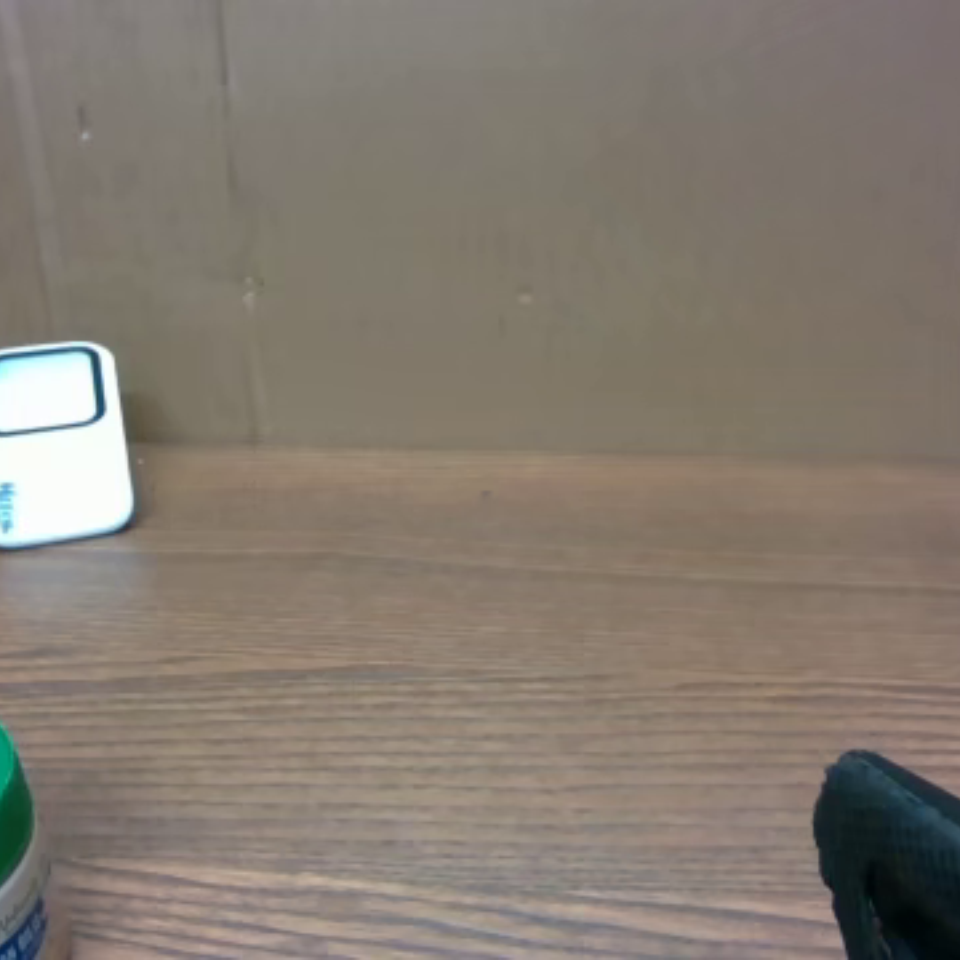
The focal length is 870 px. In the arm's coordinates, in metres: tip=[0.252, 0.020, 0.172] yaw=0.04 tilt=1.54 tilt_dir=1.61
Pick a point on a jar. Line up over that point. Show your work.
Jar: pixel (1, 921)
Where the gripper would land: below the picture
Error right in the picture ≈ -0.111 m
Error up in the picture ≈ 0.084 m
Picture right, in the arm's axes = (cos(yaw), sin(yaw)) = (cos(0.04), sin(0.04)) = (0.999, 0.040)
Picture up, in the arm's axes = (-sin(yaw), cos(yaw)) = (-0.040, 0.999)
Move = error right × picture right + error up × picture up = -0.111 × (0.999, 0.040) + 0.084 × (-0.040, 0.999) = (-0.114, 0.079) m
Target = tip + move = (0.252, 0.020) + (-0.114, 0.079) = (0.138, 0.099) m
Length of the move = √((-0.114)² + 0.079²) = 0.139 m
Already lined up (within 0.02 m)? 0.139 ≥ 0.02, so no
